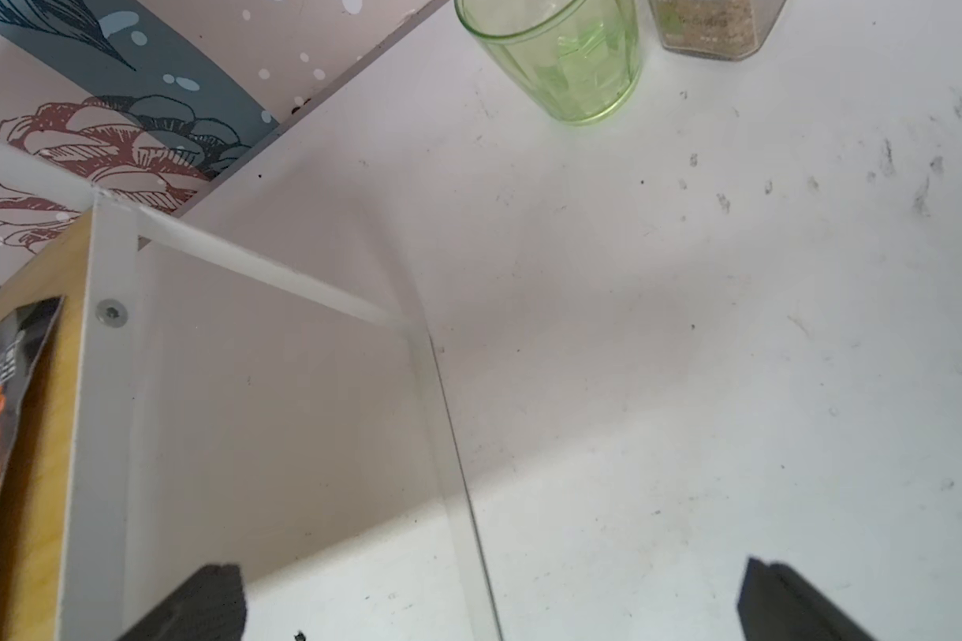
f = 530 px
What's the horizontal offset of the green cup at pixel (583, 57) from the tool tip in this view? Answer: I'd say 4.0cm right.
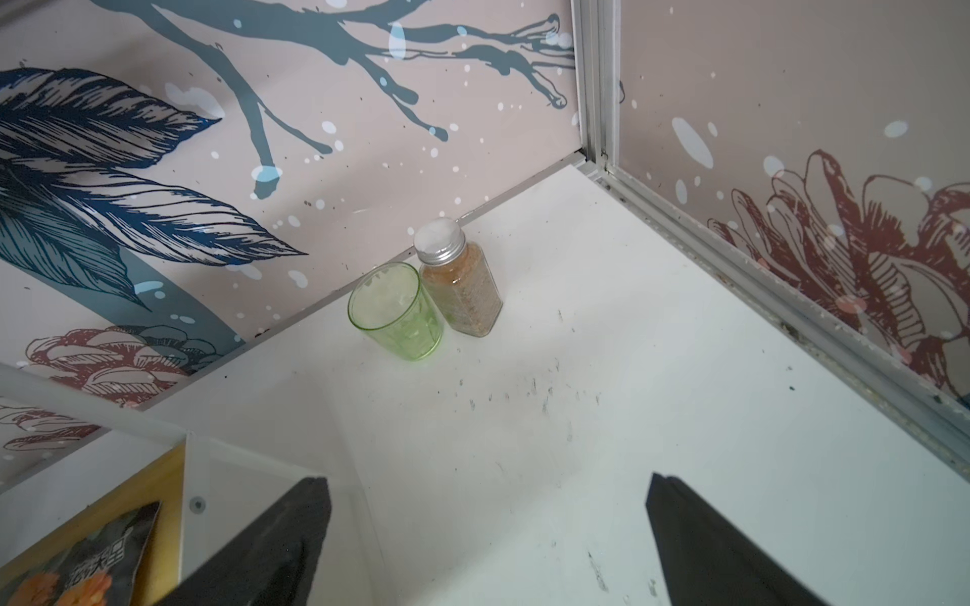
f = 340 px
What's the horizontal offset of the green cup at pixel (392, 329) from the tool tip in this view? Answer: I'd say 8.5cm left.
